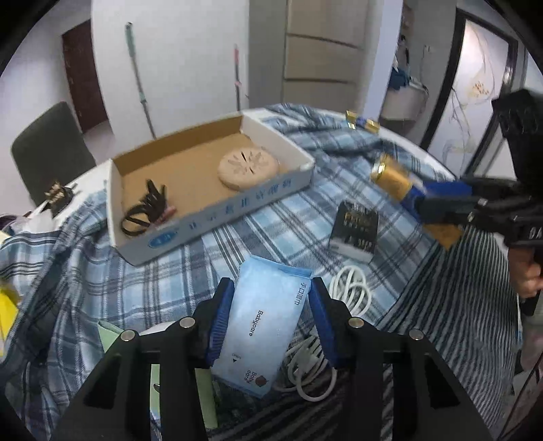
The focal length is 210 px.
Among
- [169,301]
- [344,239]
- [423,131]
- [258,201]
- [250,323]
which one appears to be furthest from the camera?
[423,131]

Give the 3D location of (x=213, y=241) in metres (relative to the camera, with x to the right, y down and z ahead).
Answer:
(-0.059, 0.013, 0.208)

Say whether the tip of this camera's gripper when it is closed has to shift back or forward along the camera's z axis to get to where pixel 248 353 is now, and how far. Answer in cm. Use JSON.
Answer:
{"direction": "back", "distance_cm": 3.8}

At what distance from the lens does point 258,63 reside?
37.78 inches

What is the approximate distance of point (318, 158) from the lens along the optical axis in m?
0.306

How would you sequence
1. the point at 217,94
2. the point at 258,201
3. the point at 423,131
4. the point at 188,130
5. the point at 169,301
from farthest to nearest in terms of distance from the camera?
the point at 423,131
the point at 217,94
the point at 188,130
the point at 258,201
the point at 169,301

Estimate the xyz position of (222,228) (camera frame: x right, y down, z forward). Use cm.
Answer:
(-5.2, 0.0, 21.9)

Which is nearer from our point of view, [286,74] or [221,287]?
[221,287]

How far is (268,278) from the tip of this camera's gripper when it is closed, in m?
0.018

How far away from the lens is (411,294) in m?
0.159

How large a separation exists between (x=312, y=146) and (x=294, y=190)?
113mm

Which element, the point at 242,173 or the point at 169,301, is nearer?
the point at 169,301

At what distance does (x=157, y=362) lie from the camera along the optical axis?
0.204 feet

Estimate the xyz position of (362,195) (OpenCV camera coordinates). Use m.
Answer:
(0.125, -0.045, 0.263)

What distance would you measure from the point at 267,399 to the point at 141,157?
13.64 inches

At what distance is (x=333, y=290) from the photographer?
0.162 m

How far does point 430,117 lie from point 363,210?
241.5 centimetres

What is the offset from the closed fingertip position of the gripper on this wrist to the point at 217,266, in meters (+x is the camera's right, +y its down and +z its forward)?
(-0.050, 0.000, 0.058)

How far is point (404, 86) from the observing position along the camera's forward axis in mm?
1138

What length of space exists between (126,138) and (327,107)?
1.275 m

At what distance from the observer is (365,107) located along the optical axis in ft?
4.173

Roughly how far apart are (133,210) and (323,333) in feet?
0.692

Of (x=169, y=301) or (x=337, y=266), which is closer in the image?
(x=169, y=301)

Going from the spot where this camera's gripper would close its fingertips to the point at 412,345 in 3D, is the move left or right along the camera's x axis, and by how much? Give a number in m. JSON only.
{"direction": "right", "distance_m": 0.054}

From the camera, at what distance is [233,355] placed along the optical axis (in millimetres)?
92

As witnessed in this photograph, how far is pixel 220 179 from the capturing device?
0.256 m

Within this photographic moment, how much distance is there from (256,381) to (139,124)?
4.714 feet
